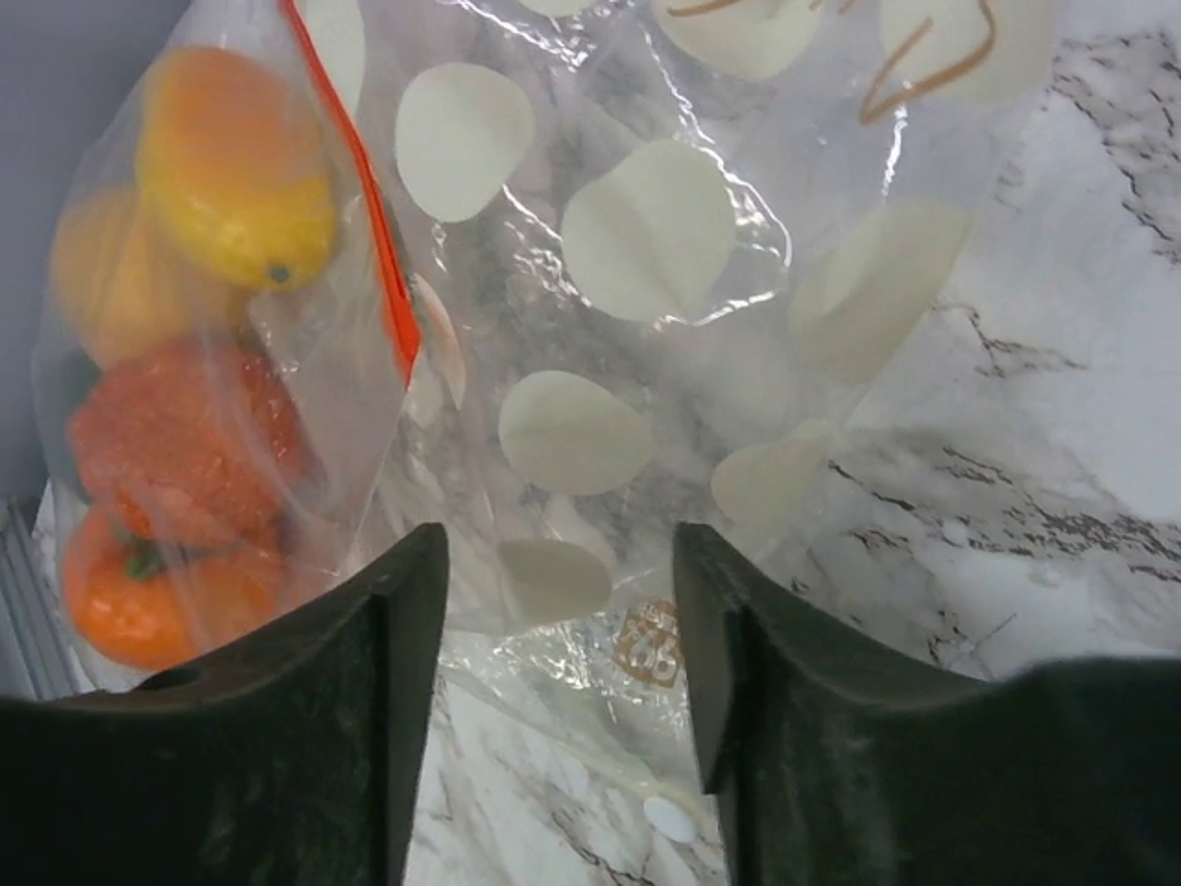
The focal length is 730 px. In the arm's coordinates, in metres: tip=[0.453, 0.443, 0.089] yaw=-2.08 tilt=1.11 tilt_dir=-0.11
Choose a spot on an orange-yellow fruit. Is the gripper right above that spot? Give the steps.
Orange-yellow fruit: pixel (231, 157)
Spot straight below the gripper: (709, 527)
Offset right in the image ≈ -0.150 m
Offset up in the image ≈ 0.128 m
Image right, in the arm's axes = (cos(yaw), sin(yaw)) = (cos(-2.08), sin(-2.08)) = (-0.487, -0.873)
Image up, in the arm's axes = (-sin(yaw), cos(yaw)) = (0.873, -0.487)
Move = offset right × image right + offset up × image up = -0.150 × (-0.487, -0.873) + 0.128 × (0.873, -0.487) = (0.185, 0.069) m
New position = tip + move = (0.453, 0.443) + (0.185, 0.069) = (0.638, 0.512) m
Distance to move = √(0.185² + 0.069²) = 0.197 m
Lined up (within 0.02 m)? 0.197 ≥ 0.02, so no
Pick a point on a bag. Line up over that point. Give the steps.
Bag: pixel (683, 213)
Spot straight below the gripper: (709, 527)
Offset right in the image ≈ -0.002 m
Offset up in the image ≈ 0.088 m
Image right, in the arm's axes = (cos(yaw), sin(yaw)) = (cos(-2.08), sin(-2.08)) = (-0.487, -0.873)
Image up, in the arm's axes = (-sin(yaw), cos(yaw)) = (0.873, -0.487)
Move = offset right × image right + offset up × image up = -0.002 × (-0.487, -0.873) + 0.088 × (0.873, -0.487) = (0.078, -0.041) m
New position = tip + move = (0.453, 0.443) + (0.078, -0.041) = (0.531, 0.402) m
Distance to move = √(0.078² + (-0.041)²) = 0.088 m
Lined up already (within 0.02 m)? 0.088 ≥ 0.02, so no
